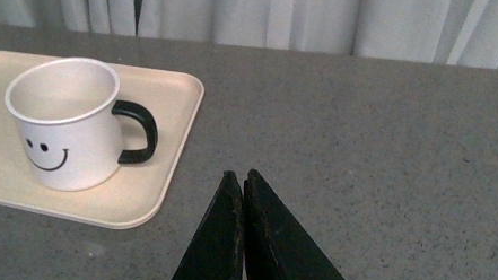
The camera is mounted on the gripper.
I'm curious how wide the mug is. [inches] Reply in plain English.
=> The real width of the mug is roughly 3.3 in.
Checking: how far is the mug from my camera right now in inches? Reply in plain English.
=> The scene depth at the mug is 13.4 in.
